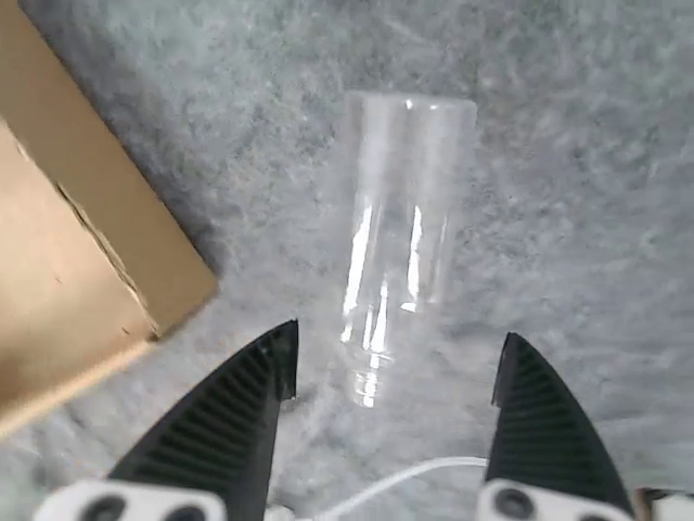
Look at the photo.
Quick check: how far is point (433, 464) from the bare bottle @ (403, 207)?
4.4 inches
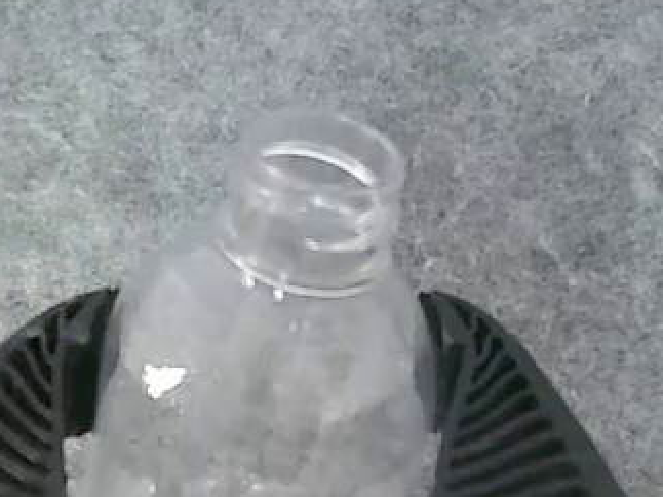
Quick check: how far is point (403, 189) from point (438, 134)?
0.6 inches
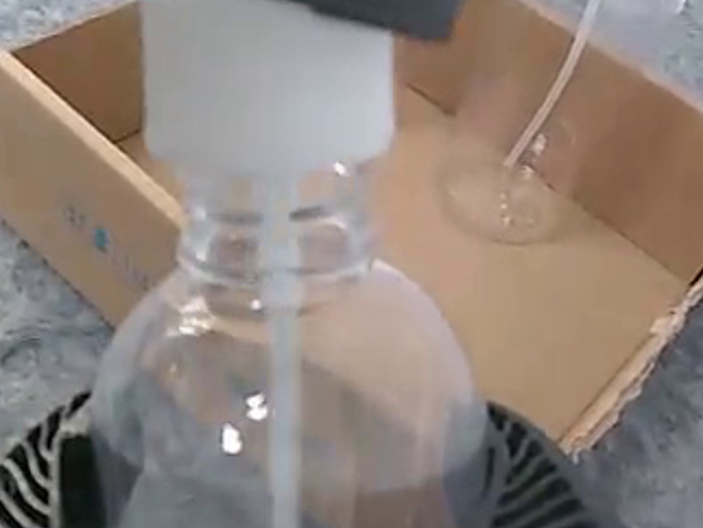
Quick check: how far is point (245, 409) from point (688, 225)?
9.2 inches
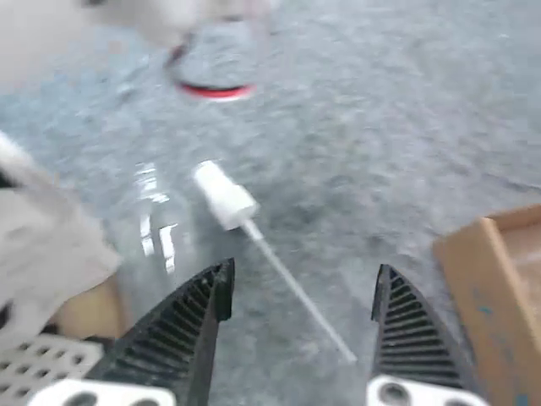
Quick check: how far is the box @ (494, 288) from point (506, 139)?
6.0 inches
